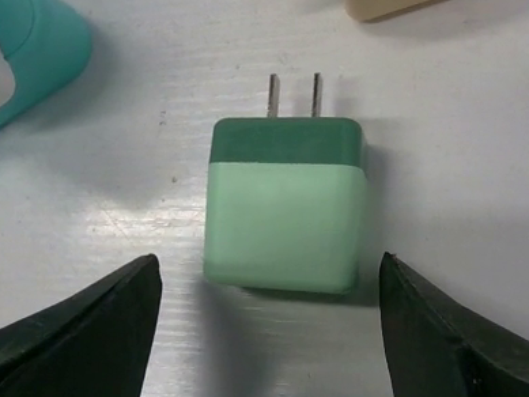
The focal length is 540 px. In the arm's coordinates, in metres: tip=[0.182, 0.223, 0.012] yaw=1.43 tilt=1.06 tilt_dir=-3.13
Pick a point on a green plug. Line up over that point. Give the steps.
Green plug: at (286, 192)
Going straight down, the gripper lands at: (267, 273)
Offset right in the picture ≈ 0.009 m
Offset up in the picture ≈ 0.020 m
Picture right, in the arm's axes = (cos(yaw), sin(yaw)) = (cos(1.43), sin(1.43)) = (0.140, 0.990)
Picture up, in the arm's axes = (-sin(yaw), cos(yaw)) = (-0.990, 0.140)
Move = offset right × picture right + offset up × picture up = 0.009 × (0.140, 0.990) + 0.020 × (-0.990, 0.140) = (-0.019, 0.012) m
Goal = tip + move = (0.182, 0.223) + (-0.019, 0.012) = (0.163, 0.235) m
Length of the move = √((-0.019)² + 0.012²) = 0.022 m
Lined up before moving (within 0.02 m)? 0.022 ≥ 0.02, so no
